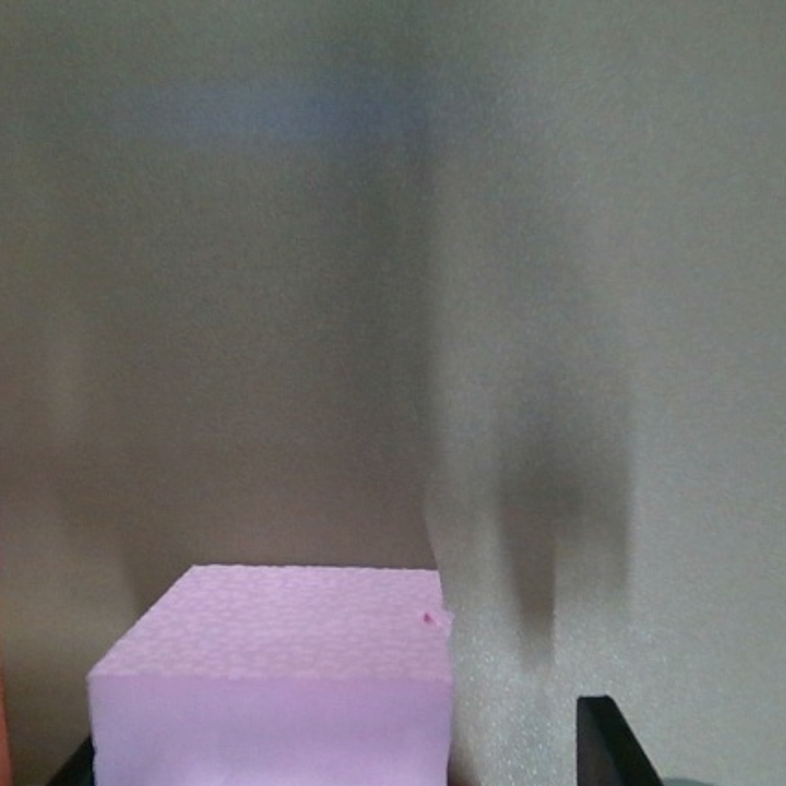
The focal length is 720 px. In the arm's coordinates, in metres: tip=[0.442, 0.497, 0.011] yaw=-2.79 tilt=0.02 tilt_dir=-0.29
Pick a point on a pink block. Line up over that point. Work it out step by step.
Pink block: pixel (272, 740)
Spot straight below the gripper: (367, 707)
Gap right in the picture ≈ -0.012 m
Gap up in the picture ≈ 0.016 m (measured in the arm's xy plane; from this camera angle, the point appears below the landing spot)
Picture right, in the arm's axes = (cos(yaw), sin(yaw)) = (cos(-2.79), sin(-2.79)) = (-0.939, -0.344)
Picture up, in the arm's axes = (-sin(yaw), cos(yaw)) = (0.344, -0.939)
Move = gap right × picture right + gap up × picture up = -0.012 × (-0.939, -0.344) + 0.016 × (0.344, -0.939) = (0.017, -0.011) m
Target = tip + move = (0.442, 0.497) + (0.017, -0.011) = (0.459, 0.486) m
Distance to move = √(0.017² + (-0.011)²) = 0.02025 m
Lined up before moving (within 0.02 m)? 0.02025 ≥ 0.02, so no
